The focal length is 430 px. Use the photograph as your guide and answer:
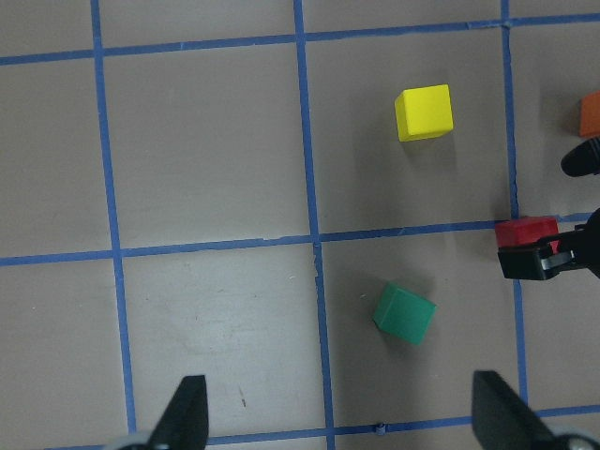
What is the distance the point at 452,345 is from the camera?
0.529 metres

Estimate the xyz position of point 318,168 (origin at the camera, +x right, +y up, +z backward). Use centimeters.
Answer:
(1.9, 7.0, -51.8)

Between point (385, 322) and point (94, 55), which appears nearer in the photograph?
point (385, 322)

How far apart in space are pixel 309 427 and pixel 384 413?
0.305ft

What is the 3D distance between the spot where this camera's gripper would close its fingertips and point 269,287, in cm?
36.8

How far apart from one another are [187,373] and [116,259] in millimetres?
162

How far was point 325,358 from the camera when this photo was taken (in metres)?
0.528

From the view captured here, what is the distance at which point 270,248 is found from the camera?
52.2cm

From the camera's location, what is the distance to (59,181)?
1.691 ft

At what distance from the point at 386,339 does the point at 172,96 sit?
38.8 cm

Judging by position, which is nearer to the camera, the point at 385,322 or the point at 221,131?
the point at 385,322

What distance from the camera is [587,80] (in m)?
0.518

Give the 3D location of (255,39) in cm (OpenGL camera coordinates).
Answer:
(-5.5, 22.0, -51.2)

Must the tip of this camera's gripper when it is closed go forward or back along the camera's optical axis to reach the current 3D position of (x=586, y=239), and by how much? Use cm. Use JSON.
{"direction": "forward", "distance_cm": 20.2}

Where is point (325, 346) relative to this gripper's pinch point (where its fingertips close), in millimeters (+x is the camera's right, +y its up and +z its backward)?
(16, -88, -367)

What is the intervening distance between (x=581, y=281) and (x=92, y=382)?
607 mm

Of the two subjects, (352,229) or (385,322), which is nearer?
(385,322)

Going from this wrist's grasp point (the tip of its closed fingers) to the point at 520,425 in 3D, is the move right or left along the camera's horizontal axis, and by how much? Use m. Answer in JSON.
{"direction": "right", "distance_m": 0.044}

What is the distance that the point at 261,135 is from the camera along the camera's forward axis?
516 millimetres

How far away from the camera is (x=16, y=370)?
52.4 cm

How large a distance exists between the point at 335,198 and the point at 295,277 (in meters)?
0.106

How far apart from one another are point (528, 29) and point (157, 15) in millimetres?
438

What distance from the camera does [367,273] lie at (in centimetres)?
52.4

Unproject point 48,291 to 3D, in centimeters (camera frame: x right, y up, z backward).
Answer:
(-30.5, -7.7, -52.0)

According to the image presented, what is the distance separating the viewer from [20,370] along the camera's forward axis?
524 millimetres
